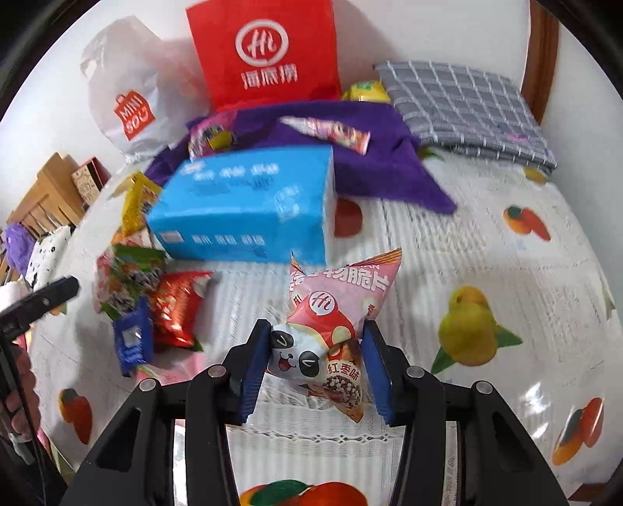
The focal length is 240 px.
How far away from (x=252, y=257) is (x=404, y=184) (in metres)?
0.15

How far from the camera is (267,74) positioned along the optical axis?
292 mm

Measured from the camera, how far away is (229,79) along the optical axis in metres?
0.29

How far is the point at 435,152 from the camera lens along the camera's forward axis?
27.2 cm

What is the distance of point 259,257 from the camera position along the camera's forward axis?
0.621 feet

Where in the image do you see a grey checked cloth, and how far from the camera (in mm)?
(463, 105), 292 mm

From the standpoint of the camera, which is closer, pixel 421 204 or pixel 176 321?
pixel 176 321

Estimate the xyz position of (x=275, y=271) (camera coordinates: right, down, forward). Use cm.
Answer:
(-3.3, 0.5, 19.0)

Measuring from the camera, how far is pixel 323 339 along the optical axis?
95 millimetres

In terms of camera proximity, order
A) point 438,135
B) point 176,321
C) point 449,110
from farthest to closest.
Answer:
point 449,110 > point 438,135 > point 176,321

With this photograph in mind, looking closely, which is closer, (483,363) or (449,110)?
(483,363)

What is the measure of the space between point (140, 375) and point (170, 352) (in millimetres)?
35

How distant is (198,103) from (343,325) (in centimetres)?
46.8

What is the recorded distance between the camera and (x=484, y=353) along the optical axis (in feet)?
0.43

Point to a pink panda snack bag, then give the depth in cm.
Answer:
(335, 315), 10.1 cm

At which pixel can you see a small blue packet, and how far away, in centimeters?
(132, 339), 12.7 centimeters

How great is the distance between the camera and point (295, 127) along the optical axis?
286 millimetres

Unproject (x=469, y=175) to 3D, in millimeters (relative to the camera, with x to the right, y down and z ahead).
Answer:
(195, -114, 246)

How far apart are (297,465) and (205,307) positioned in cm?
13.6

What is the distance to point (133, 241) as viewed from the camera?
216 millimetres

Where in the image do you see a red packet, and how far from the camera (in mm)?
(175, 308), 154 mm
